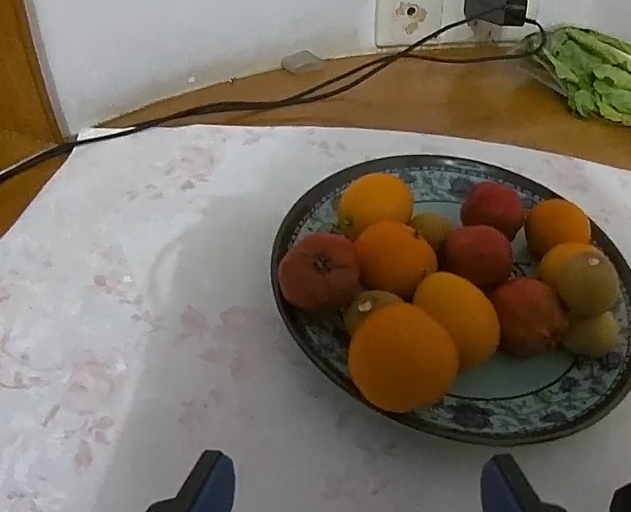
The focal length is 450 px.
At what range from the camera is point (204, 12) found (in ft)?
1.196

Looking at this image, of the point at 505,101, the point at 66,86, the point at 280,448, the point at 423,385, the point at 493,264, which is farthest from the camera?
the point at 505,101

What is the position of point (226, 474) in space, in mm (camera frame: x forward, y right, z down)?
(104, -24, 55)

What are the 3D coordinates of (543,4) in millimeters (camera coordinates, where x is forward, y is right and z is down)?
(520, 308, -383)

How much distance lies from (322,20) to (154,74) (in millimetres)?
175

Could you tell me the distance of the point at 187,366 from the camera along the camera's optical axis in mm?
176

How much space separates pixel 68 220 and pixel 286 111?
0.623 feet

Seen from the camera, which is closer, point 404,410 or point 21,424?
point 404,410

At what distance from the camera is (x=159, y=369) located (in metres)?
0.175

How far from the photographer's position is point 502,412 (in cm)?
14.9

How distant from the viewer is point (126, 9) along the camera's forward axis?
32.4cm

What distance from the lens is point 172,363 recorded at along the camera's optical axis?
0.177 metres

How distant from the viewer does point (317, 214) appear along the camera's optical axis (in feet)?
0.734

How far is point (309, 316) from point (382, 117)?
227 millimetres

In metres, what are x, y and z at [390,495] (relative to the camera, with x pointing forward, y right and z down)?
(0.136, 0.025, 0.081)

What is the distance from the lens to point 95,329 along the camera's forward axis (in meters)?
0.191

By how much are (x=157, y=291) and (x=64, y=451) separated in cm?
8.6

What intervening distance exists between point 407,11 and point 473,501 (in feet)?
1.593

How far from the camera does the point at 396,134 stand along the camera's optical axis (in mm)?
325

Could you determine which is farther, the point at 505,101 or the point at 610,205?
the point at 505,101

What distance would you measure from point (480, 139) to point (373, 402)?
26.2cm

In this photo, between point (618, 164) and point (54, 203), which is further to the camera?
point (618, 164)

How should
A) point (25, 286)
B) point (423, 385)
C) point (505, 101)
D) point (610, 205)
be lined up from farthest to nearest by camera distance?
point (505, 101), point (610, 205), point (25, 286), point (423, 385)
